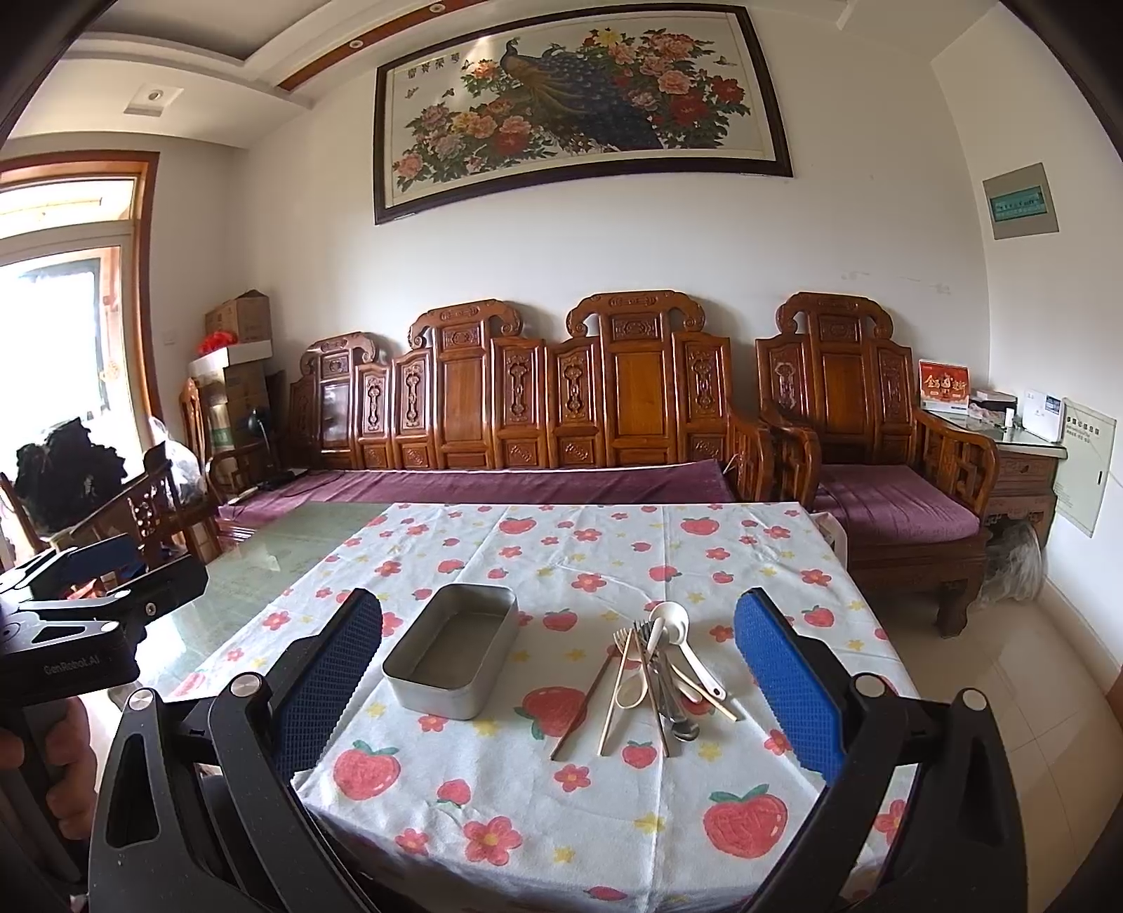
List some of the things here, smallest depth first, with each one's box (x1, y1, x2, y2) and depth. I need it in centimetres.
1. strawberry print tablecloth: [174, 504, 915, 913]; 30.8 cm
2. metal spoon: [653, 651, 700, 742]; 38.4 cm
3. gray metal tray: [383, 584, 518, 720]; 52.3 cm
4. white plastic spoon: [650, 602, 727, 700]; 55.2 cm
5. purple seat cushion: [813, 464, 980, 544]; 98.7 cm
6. wooden armchair: [756, 292, 997, 636]; 105.8 cm
7. purple seat cushion: [219, 460, 736, 529]; 132.9 cm
8. carved wooden sofa: [288, 291, 772, 500]; 155.5 cm
9. cardboard box: [188, 340, 272, 380]; 160.6 cm
10. cardboard box: [204, 289, 272, 343]; 177.1 cm

